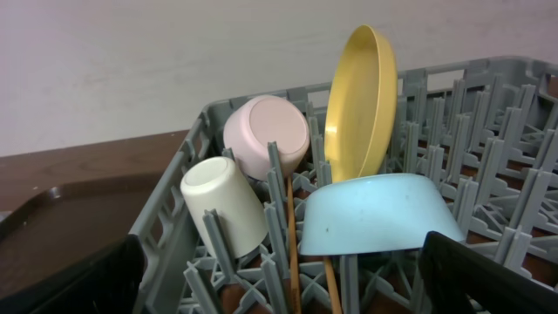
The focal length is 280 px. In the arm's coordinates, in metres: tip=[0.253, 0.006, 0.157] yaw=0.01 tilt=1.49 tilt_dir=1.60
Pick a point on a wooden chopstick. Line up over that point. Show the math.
Wooden chopstick: at (295, 279)
Where the gripper would land: below the image
Gap right in the image: about -0.011 m
Gap up in the image: about 0.098 m
Image right, in the arm's axes = (cos(yaw), sin(yaw)) = (cos(0.01), sin(0.01)) = (1.000, 0.010)
Image up, in the arm's axes = (-sin(yaw), cos(yaw)) = (-0.010, 1.000)
Move = gap right * image right + gap up * image up = -0.011 * (1.000, 0.010) + 0.098 * (-0.010, 1.000) = (-0.012, 0.098) m
Target = tip + move = (0.253, 0.006) + (-0.012, 0.098) = (0.241, 0.104) m
Distance to move = sqrt((-0.012)^2 + 0.098^2) = 0.099 m
Lined up to begin with (within 0.02 m)? 0.099 >= 0.02, so no
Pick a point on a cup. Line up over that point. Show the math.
Cup: at (215, 188)
Where the gripper would land: below the image
Gap right in the image: about -0.068 m
Gap up in the image: about 0.139 m
Image right, in the arm's axes = (cos(yaw), sin(yaw)) = (cos(0.01), sin(0.01)) = (1.000, 0.010)
Image up, in the arm's axes = (-sin(yaw), cos(yaw)) = (-0.010, 1.000)
Move = gap right * image right + gap up * image up = -0.068 * (1.000, 0.010) + 0.139 * (-0.010, 1.000) = (-0.069, 0.138) m
Target = tip + move = (0.253, 0.006) + (-0.069, 0.138) = (0.184, 0.144) m
Distance to move = sqrt((-0.069)^2 + 0.138^2) = 0.154 m
Lined up to begin with (within 0.02 m)? 0.154 >= 0.02, so no
